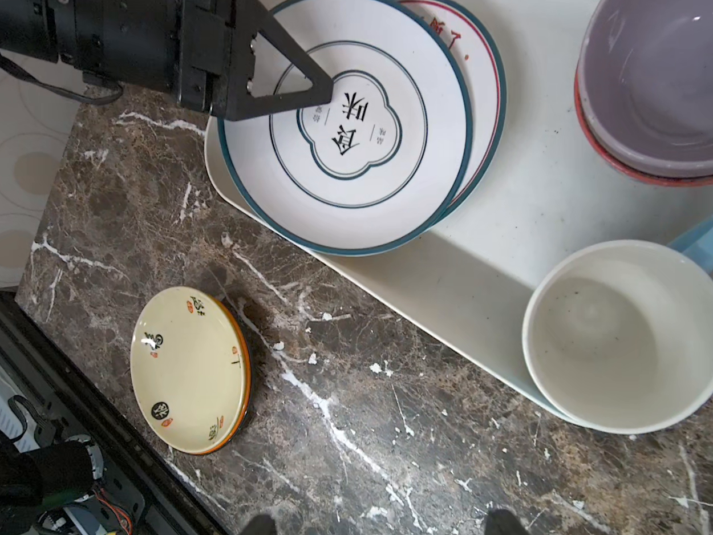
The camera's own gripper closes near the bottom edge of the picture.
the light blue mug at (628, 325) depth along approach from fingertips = 161 millimetres
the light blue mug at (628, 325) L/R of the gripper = Right
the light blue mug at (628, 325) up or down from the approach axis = Down
